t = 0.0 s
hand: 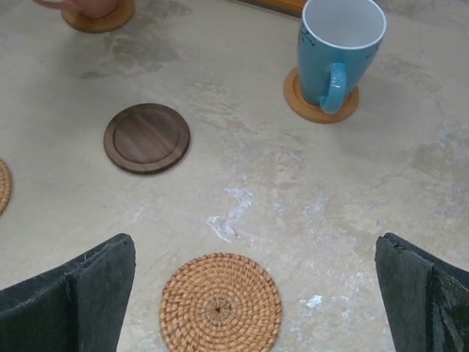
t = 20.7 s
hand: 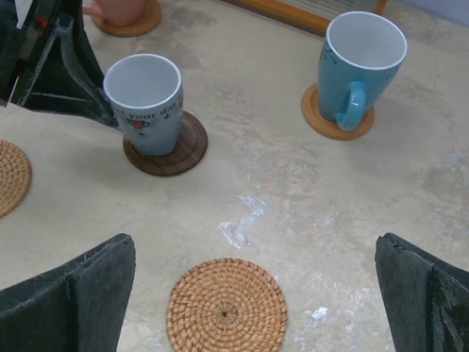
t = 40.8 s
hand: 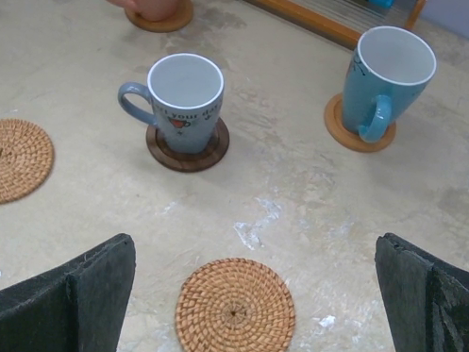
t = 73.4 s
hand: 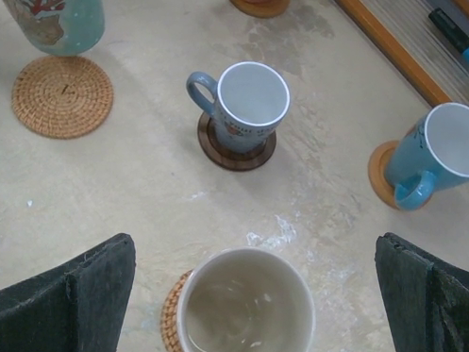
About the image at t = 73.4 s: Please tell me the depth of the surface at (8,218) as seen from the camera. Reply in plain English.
It's about 392mm away.
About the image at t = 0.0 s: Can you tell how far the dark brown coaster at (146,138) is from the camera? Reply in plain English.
About 443mm from the camera.
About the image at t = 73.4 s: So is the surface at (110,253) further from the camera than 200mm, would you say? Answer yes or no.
no
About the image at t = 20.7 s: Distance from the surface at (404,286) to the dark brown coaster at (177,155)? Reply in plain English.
It comes to 348mm.
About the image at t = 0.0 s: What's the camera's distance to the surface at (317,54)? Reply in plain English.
391mm or so.
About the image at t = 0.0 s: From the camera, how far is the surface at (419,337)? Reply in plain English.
Around 104mm.
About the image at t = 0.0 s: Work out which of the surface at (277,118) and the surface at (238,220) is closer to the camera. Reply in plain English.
The surface at (238,220) is in front.
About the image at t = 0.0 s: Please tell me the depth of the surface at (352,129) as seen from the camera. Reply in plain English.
Roughly 463mm from the viewpoint.
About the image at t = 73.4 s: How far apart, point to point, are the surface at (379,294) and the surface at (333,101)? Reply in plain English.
Roughly 239mm.
